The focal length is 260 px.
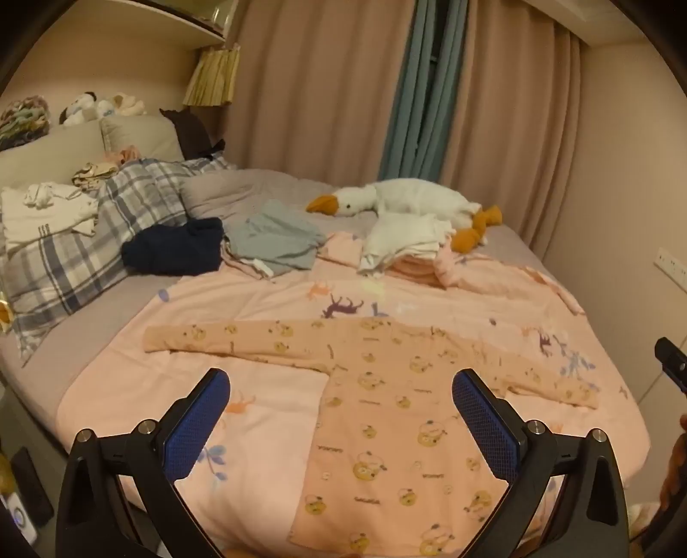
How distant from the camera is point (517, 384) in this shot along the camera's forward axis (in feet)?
1.481

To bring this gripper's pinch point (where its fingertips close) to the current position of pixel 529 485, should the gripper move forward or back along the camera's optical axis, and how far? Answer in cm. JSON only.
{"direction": "back", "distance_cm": 9.0}

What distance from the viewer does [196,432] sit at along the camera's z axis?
7.6cm

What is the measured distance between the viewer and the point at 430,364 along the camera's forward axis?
490 millimetres

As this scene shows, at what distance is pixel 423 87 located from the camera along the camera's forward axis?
1.087m

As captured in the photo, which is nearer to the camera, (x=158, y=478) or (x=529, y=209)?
(x=158, y=478)

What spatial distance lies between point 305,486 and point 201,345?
0.997ft

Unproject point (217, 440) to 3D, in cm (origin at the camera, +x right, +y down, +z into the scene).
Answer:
(-17.0, 19.6, 29.1)

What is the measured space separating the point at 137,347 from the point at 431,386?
0.550m

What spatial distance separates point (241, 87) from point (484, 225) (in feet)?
5.126

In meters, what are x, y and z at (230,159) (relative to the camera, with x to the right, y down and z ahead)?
(-0.711, -0.861, 1.412)

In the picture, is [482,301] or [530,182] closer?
[482,301]

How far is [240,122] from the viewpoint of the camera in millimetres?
1290

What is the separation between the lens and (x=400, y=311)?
2.099 ft

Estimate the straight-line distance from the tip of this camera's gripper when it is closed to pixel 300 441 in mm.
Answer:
257

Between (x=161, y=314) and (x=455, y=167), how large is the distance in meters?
1.565

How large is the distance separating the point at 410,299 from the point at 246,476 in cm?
56.4

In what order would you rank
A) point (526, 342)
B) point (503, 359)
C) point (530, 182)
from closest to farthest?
point (503, 359) → point (526, 342) → point (530, 182)

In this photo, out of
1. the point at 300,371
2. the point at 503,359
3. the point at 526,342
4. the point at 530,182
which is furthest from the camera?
the point at 530,182

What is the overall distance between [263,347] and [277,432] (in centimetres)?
17.5

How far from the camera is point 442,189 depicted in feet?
3.421

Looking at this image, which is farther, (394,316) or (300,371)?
(394,316)

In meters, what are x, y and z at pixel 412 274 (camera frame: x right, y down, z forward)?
(0.206, -0.061, 0.768)

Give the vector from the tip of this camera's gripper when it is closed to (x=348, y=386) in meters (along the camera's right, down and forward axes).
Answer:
(0.009, 0.114, 0.284)

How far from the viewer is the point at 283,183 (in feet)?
4.222

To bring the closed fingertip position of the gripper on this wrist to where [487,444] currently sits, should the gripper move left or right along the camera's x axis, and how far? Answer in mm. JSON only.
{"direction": "right", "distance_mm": 51}

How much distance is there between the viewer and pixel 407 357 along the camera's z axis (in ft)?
1.642
